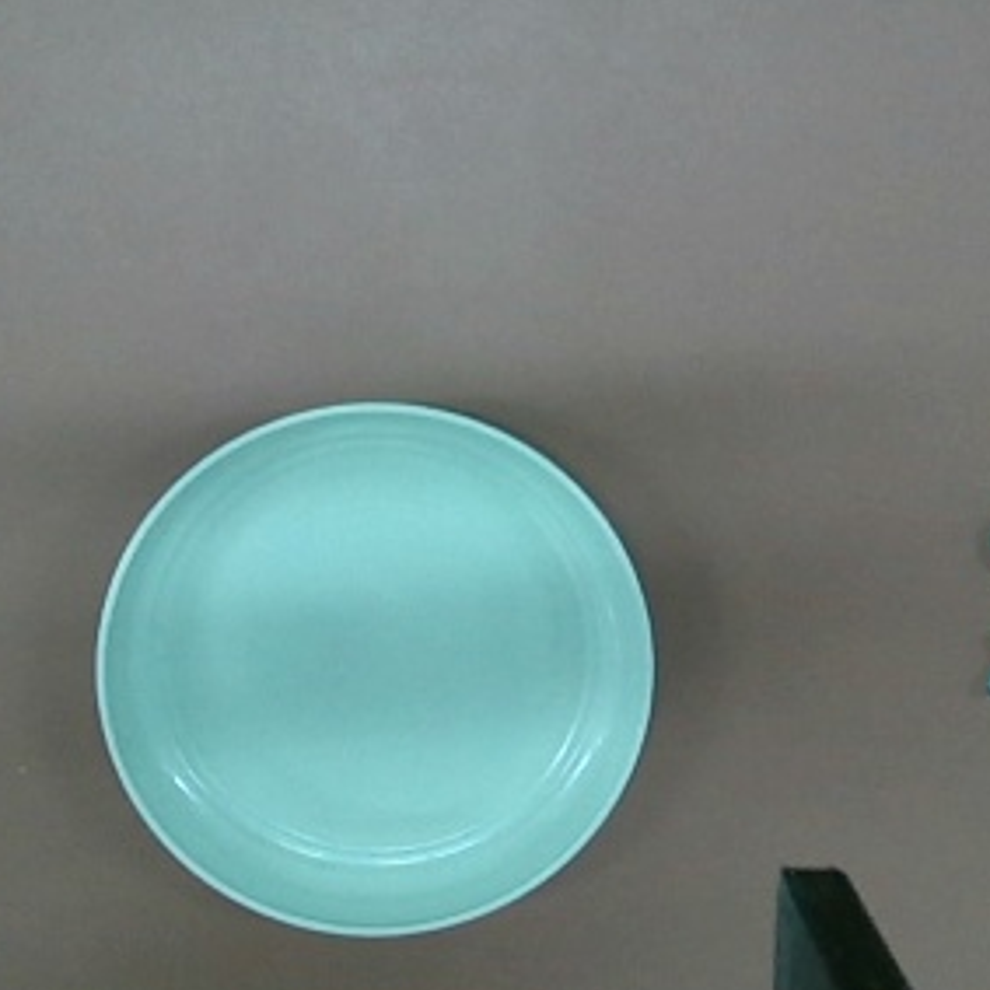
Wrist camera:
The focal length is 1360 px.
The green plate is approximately 7.7 in in width.
